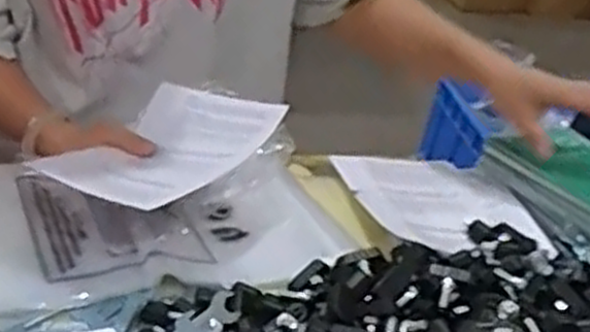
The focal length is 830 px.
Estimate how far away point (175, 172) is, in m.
0.712
